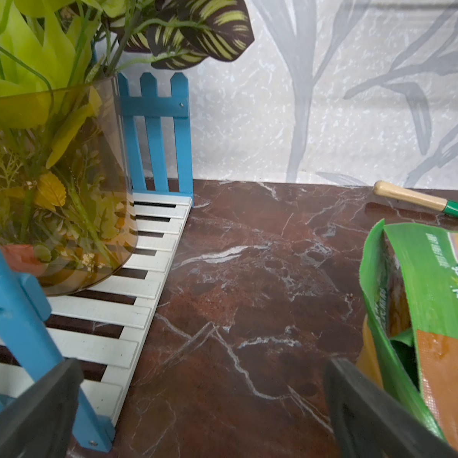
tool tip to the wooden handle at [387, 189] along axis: 0.299 m
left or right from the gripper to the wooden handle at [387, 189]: Right
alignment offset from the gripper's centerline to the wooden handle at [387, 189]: 0.274 m right, then 0.036 m down
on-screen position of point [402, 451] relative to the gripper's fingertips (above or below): Below
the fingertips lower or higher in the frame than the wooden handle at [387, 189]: Lower
